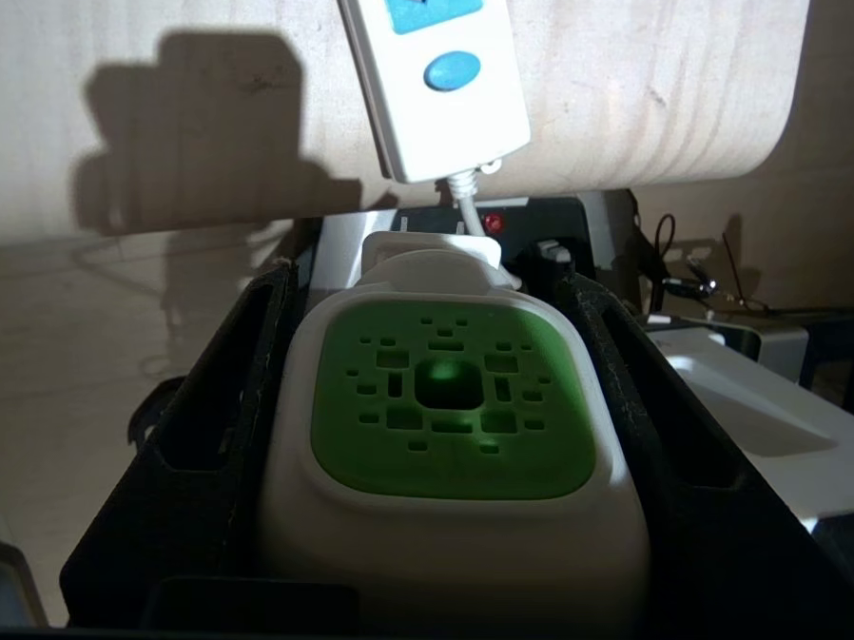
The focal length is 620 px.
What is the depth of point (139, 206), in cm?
24.5
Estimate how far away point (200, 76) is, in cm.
22.9
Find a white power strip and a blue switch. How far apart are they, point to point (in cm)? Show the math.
White power strip: pixel (425, 8), depth ≈ 20.8 cm
Blue switch: pixel (455, 67), depth ≈ 21.5 cm
Difference across the image ≈ 2.1 cm
Depth difference = 21.5 − 20.8 = 0.7 cm
Total distance = √(difference across the image² + depth difference²) = √(2.1² + 0.7²) = 2.2 cm
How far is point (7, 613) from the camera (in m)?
1.091
